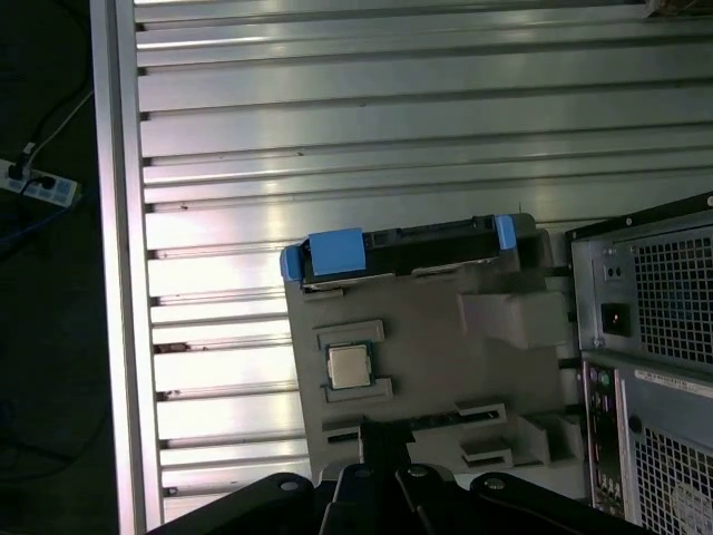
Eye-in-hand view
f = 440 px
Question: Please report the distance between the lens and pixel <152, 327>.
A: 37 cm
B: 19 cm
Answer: A

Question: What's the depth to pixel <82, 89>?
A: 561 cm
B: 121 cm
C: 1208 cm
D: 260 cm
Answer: B

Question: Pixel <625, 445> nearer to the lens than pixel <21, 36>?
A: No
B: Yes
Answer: B

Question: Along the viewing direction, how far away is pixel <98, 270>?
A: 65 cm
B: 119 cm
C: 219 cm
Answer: B

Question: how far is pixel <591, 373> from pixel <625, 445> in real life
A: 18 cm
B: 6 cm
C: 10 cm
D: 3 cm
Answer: B

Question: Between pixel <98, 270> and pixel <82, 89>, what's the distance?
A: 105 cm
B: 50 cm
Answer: B

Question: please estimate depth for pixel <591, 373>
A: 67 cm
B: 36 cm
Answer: B

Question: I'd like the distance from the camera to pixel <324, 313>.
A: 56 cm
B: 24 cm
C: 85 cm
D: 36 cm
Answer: D

